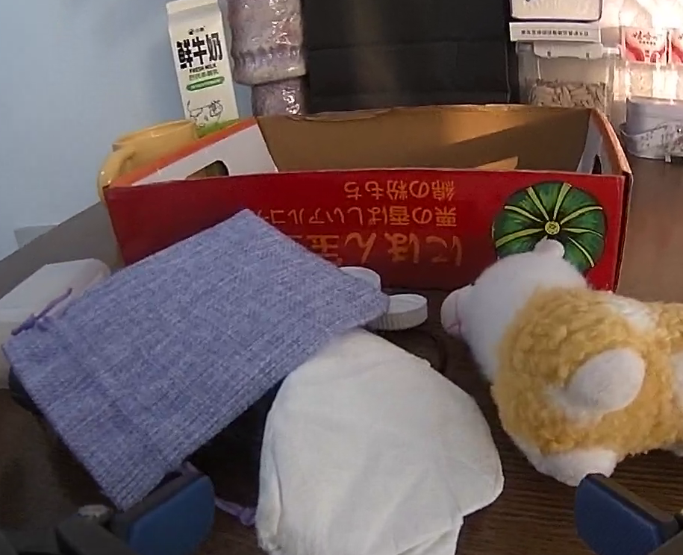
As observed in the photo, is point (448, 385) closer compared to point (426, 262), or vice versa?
point (448, 385)

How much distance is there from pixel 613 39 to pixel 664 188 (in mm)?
269

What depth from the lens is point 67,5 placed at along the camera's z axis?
0.93m

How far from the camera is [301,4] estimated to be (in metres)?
0.67

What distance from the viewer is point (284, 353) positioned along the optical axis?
0.20m

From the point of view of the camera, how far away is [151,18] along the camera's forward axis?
0.88 metres

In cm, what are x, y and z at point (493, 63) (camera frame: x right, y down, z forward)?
(16.8, -25.3, 59.4)

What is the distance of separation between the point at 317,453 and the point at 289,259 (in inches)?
4.16

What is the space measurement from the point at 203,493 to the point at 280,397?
2.79 inches

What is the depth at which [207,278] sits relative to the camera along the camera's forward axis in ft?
0.77

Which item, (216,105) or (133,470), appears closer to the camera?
(133,470)

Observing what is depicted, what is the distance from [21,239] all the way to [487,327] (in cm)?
143.3

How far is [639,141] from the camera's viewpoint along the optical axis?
538 millimetres

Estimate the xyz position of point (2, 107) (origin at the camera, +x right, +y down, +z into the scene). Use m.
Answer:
(-0.828, -0.435, 1.129)

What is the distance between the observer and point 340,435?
0.17m

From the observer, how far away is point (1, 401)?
0.877 feet

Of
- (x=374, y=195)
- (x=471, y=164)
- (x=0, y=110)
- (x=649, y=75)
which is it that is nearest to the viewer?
(x=374, y=195)

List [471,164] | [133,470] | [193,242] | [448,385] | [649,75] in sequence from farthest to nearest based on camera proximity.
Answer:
[649,75]
[471,164]
[193,242]
[448,385]
[133,470]

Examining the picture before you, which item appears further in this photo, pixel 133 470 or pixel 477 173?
pixel 477 173

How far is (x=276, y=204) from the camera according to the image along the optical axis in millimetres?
315

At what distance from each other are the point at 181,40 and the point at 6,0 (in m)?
0.73

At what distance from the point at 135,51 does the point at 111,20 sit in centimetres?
9.0

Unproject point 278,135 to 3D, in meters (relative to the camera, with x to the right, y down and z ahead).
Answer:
(-0.065, -0.143, 0.545)
